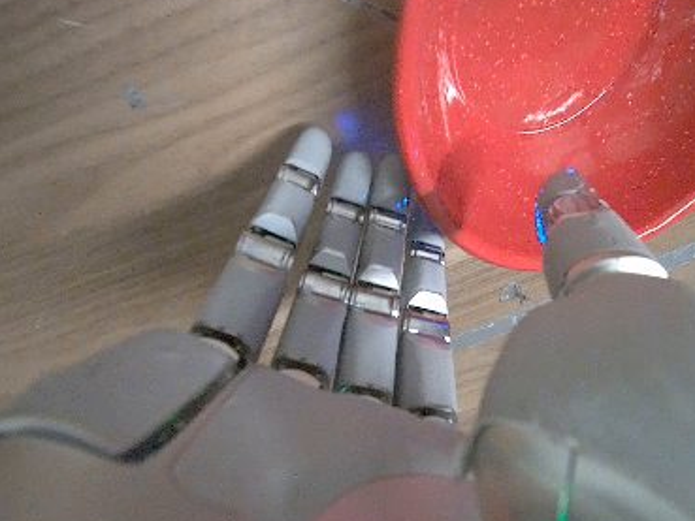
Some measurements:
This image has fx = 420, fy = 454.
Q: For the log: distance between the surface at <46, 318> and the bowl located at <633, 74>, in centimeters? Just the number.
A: 29.3
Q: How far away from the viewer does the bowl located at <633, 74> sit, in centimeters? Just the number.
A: 17.4
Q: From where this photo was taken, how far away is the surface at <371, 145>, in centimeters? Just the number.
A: 19.2
